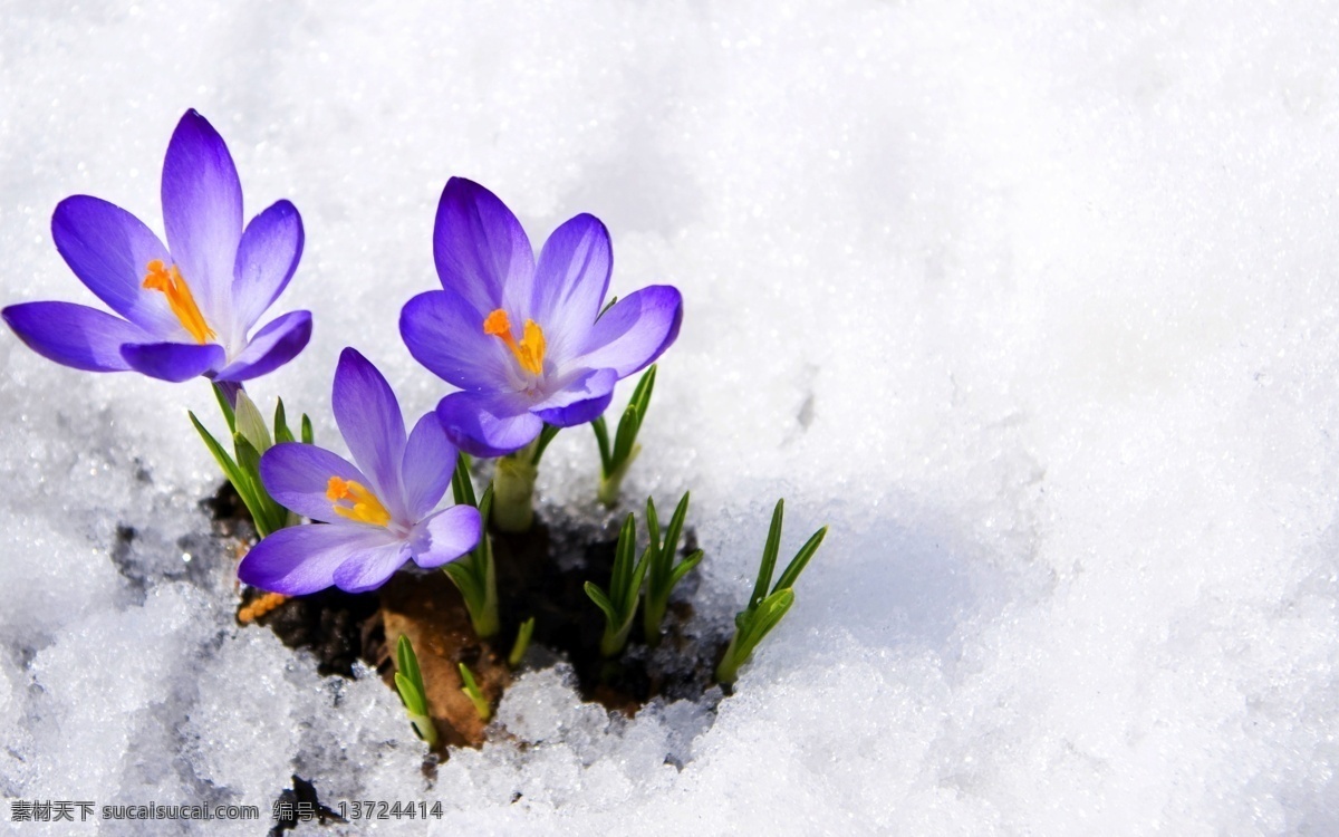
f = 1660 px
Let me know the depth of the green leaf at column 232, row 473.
Roughly 312 mm.
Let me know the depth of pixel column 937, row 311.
Roughly 360 mm.
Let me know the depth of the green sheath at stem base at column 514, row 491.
Roughly 321 mm.
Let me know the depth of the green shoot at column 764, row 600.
Roughly 301 mm.
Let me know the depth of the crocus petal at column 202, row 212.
Roughly 280 mm.
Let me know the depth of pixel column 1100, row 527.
Roughly 327 mm.
